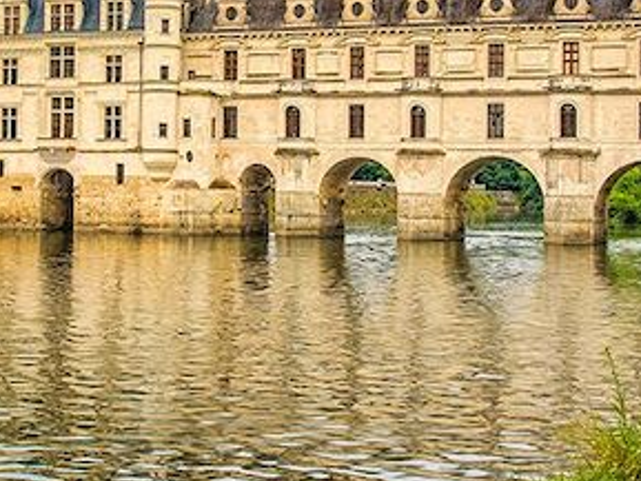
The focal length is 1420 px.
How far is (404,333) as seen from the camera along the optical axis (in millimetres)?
22740

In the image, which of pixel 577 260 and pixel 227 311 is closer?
pixel 227 311

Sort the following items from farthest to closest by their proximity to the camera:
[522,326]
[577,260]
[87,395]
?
[577,260]
[522,326]
[87,395]

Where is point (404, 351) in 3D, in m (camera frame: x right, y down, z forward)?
(1.20, 1.58, 20.43)

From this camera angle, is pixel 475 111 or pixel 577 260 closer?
pixel 577 260

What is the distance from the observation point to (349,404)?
15660mm

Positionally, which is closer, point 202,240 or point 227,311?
point 227,311

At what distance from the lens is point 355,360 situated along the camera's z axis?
19.4 m

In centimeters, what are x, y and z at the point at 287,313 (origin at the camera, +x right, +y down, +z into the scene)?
(-61, 132, 2578)

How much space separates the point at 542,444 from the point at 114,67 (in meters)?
45.0

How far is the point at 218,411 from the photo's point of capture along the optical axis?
15117 mm

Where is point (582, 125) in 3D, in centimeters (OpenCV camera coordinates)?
(918, -407, 5024)

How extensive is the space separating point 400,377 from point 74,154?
41222mm

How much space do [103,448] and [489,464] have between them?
348cm

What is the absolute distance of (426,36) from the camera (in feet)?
173

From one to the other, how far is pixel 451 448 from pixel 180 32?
44.3 m

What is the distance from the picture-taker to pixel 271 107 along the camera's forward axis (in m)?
54.8

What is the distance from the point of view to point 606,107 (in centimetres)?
5008

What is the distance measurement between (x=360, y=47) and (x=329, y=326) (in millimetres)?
31245

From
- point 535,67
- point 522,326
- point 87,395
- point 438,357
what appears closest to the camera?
point 87,395

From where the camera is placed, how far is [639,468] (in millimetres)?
9701

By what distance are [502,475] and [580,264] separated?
97.5 feet

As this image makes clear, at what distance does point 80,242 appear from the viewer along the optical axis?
51.5m
